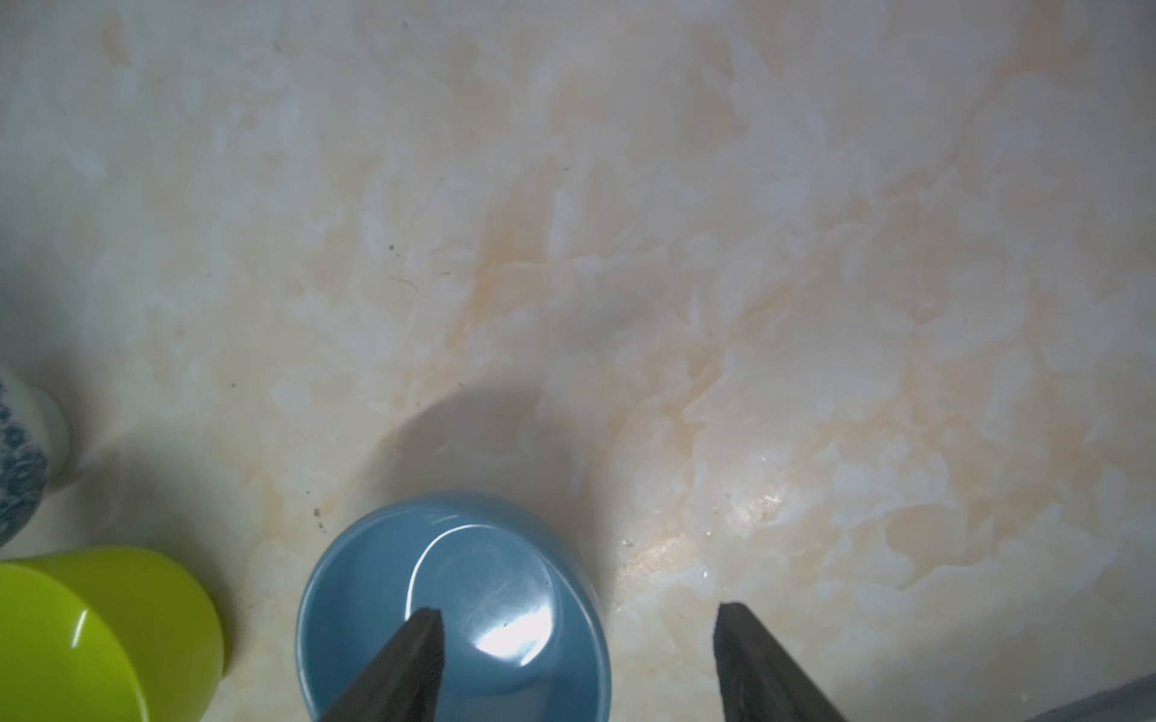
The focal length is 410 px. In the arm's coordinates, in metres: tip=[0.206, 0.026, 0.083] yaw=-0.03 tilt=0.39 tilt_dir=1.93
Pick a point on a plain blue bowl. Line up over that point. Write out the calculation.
Plain blue bowl: pixel (455, 552)
Where the gripper would land: (603, 489)
Offset right in the picture ≈ -0.063 m
Offset up in the picture ≈ -0.028 m
Picture right, in the arm's axes = (cos(yaw), sin(yaw)) = (cos(-0.03), sin(-0.03)) = (1.000, -0.030)
Picture up, in the arm's axes = (-sin(yaw), cos(yaw)) = (0.030, 1.000)
Move = offset right × picture right + offset up × picture up = -0.063 × (1.000, -0.030) + (-0.028) × (0.030, 1.000) = (-0.064, -0.026) m
Target = tip + move = (0.206, 0.026) + (-0.064, -0.026) = (0.142, 0.000) m
Distance to move = √((-0.064)² + (-0.026)²) = 0.069 m
Lined up before the move (within 0.02 m)? 0.069 ≥ 0.02, so no
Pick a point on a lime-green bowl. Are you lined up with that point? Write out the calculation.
Lime-green bowl: pixel (110, 625)
Where the gripper would land: (603, 489)
Offset right in the picture ≈ -0.180 m
Offset up in the picture ≈ -0.042 m
Picture right, in the arm's axes = (cos(yaw), sin(yaw)) = (cos(-0.03), sin(-0.03)) = (1.000, -0.030)
Picture up, in the arm's axes = (-sin(yaw), cos(yaw)) = (0.030, 1.000)
Move = offset right × picture right + offset up × picture up = -0.180 × (1.000, -0.030) + (-0.042) × (0.030, 1.000) = (-0.181, -0.037) m
Target = tip + move = (0.206, 0.026) + (-0.181, -0.037) = (0.025, -0.011) m
Distance to move = √((-0.181)² + (-0.037)²) = 0.185 m
Lined up (within 0.02 m)? 0.185 ≥ 0.02, so no
